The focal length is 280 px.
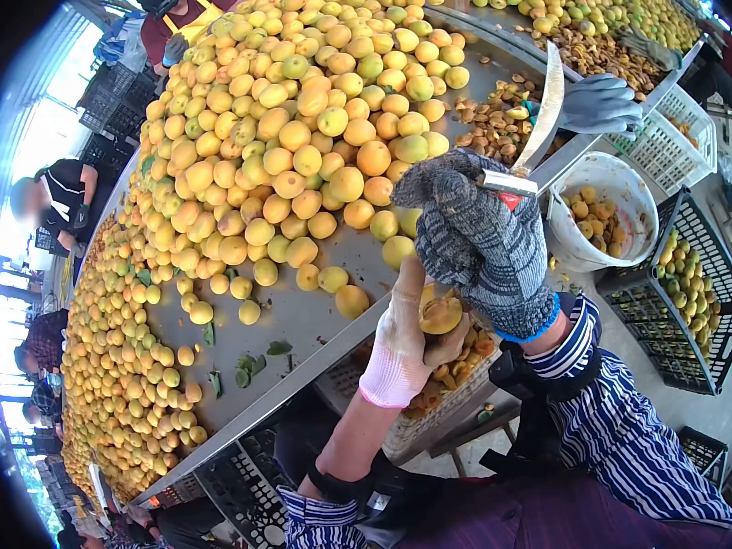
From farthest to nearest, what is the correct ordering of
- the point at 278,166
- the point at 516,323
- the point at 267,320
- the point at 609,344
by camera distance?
the point at 609,344 > the point at 267,320 > the point at 278,166 > the point at 516,323

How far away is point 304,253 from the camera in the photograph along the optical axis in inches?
15.93

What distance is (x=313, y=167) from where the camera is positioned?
0.368m

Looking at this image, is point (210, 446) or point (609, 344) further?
point (609, 344)

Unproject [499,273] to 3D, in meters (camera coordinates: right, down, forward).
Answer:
(0.067, -0.001, 0.131)

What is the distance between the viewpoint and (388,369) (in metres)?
0.216

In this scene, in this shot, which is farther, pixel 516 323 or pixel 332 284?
pixel 332 284

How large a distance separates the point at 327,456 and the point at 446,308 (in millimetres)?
188

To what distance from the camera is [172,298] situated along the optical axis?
1.805 feet

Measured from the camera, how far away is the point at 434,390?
626mm

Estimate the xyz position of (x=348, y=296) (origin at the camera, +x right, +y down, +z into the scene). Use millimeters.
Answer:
(-23, 28, 366)

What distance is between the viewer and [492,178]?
114 millimetres

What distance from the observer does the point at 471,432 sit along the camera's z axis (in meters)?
0.641

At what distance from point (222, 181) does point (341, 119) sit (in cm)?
21.2

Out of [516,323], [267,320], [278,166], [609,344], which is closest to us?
[516,323]

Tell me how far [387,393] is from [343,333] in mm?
143

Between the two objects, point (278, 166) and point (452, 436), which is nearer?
point (278, 166)

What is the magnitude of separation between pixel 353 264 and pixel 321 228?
7.1 centimetres

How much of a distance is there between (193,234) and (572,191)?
0.925 meters

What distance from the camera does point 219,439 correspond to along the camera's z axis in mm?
381

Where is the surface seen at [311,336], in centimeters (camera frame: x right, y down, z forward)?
(-8.5, 9.4, 41.8)

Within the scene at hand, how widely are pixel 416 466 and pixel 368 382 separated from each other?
67.1 cm

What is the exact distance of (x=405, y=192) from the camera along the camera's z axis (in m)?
0.133
